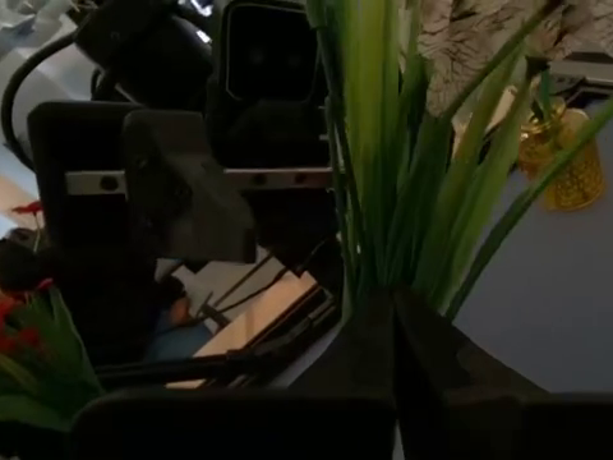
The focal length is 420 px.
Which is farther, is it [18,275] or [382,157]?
[18,275]

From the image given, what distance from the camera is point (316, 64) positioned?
0.680 feet

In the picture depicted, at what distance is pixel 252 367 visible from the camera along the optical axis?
51.1 cm

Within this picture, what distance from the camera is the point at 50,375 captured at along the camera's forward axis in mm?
360

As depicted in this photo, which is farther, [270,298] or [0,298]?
[270,298]

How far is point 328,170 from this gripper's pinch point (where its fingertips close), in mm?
110

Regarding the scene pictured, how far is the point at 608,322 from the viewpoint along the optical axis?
29.0 centimetres

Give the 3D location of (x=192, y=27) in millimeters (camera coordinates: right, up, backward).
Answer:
(-68, 122, -258)

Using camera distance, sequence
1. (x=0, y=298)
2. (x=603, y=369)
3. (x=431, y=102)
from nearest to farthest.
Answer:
(x=431, y=102) → (x=603, y=369) → (x=0, y=298)

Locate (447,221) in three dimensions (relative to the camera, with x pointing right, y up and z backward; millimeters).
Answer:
(39, 2, -112)

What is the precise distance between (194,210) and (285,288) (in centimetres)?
50.4

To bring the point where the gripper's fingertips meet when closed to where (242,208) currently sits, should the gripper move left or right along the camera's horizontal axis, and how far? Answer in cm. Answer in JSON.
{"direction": "left", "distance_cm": 4.2}

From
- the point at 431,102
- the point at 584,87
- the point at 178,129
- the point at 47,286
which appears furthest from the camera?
the point at 584,87

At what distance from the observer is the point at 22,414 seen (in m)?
0.352

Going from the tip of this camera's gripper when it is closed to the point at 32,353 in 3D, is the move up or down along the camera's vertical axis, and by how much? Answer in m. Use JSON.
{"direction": "down", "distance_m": 0.078}

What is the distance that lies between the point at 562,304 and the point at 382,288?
0.296 m

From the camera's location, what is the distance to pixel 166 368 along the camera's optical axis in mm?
489

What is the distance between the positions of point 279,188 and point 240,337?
1.593 ft

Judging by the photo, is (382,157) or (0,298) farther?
(0,298)

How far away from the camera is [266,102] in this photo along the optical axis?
208 millimetres

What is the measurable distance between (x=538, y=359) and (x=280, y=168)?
25.9 centimetres

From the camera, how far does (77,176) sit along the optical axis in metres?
0.180

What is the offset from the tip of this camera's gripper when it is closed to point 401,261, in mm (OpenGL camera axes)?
(4, 10, -7)

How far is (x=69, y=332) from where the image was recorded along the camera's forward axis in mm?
391

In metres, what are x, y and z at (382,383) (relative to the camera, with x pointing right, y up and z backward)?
(0.011, -0.022, -0.059)

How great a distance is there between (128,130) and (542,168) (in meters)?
0.347

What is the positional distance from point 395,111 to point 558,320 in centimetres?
30.1
